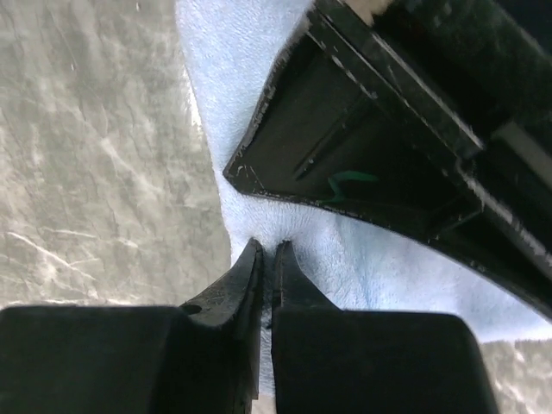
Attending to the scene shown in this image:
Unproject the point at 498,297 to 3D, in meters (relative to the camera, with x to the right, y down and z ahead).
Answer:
(0.105, 0.045, 0.164)

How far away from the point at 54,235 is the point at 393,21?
19.6 cm

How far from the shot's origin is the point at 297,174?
11.7 centimetres

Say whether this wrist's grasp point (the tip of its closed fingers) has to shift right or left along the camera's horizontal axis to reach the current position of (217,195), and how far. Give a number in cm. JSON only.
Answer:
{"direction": "left", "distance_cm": 2.9}

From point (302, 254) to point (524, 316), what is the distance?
0.114 m

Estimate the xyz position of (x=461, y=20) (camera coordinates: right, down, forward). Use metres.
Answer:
(0.033, -0.034, 0.062)

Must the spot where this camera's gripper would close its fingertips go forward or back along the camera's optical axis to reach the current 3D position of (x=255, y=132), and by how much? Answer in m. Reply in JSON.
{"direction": "back", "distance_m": 0.034}

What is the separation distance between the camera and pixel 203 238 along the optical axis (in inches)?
7.16

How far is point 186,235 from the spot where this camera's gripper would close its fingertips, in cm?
5.7

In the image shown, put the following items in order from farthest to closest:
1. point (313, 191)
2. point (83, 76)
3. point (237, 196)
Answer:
point (83, 76) > point (237, 196) > point (313, 191)

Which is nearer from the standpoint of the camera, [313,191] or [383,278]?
[313,191]

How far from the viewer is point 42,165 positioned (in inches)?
6.99

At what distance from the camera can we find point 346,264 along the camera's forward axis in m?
0.166

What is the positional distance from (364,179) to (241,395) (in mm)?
67

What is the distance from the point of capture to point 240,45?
0.407 ft

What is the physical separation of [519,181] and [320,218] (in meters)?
0.079

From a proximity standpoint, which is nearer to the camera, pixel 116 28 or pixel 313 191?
pixel 313 191

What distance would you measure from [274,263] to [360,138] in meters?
0.052

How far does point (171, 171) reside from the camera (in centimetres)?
17.6

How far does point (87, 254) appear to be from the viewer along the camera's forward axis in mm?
186

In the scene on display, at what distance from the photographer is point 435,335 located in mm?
32

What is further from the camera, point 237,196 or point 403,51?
point 237,196

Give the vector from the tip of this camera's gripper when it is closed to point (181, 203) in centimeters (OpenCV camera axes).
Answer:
(-4.8, -1.9, 2.9)

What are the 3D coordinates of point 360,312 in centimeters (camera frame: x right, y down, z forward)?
(0.8, 1.1, 3.3)

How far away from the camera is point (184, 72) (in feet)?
0.544

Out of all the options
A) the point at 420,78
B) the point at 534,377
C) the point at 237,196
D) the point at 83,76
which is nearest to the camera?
the point at 420,78

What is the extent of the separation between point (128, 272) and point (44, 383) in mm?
172
